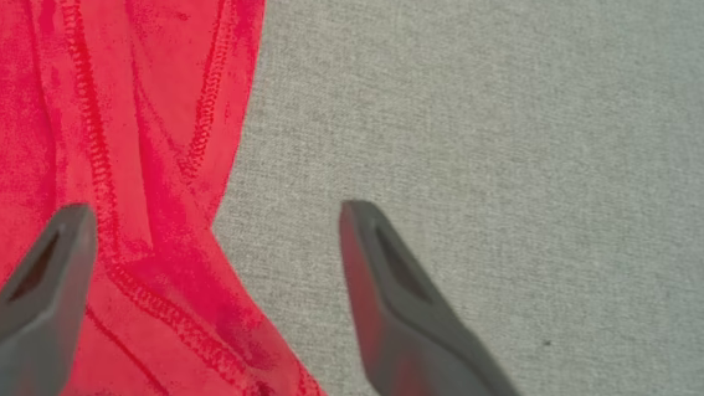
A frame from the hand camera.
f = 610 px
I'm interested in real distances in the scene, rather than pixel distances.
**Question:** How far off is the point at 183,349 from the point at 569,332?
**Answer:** 6 in

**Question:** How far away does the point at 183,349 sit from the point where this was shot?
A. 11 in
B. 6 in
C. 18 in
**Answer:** B

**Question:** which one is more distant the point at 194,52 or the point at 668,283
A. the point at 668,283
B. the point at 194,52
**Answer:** A

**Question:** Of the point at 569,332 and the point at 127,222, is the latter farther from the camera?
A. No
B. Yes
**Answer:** A

